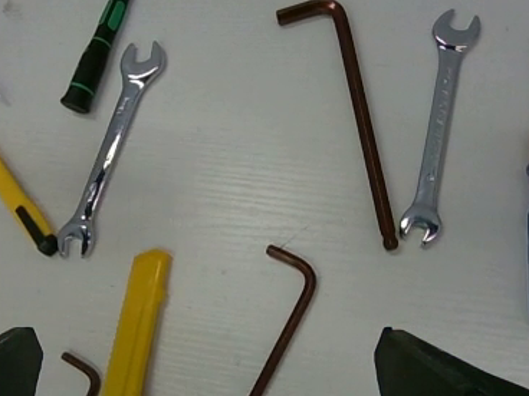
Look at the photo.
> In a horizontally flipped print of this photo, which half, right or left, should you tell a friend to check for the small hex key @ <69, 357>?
right
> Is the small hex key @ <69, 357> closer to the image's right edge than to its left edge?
no
